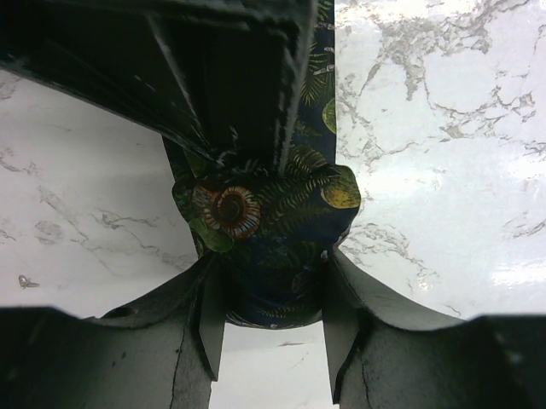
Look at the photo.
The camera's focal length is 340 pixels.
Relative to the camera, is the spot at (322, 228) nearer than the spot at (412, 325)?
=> No
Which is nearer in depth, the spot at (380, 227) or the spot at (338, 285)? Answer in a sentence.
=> From the camera's viewpoint, the closer of the spot at (380, 227) and the spot at (338, 285) is the spot at (338, 285).
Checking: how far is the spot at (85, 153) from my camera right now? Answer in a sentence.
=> In camera coordinates, the spot at (85, 153) has a depth of 14.4cm.
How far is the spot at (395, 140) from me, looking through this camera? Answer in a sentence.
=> The z-distance from the camera to the spot at (395, 140) is 14.9cm.
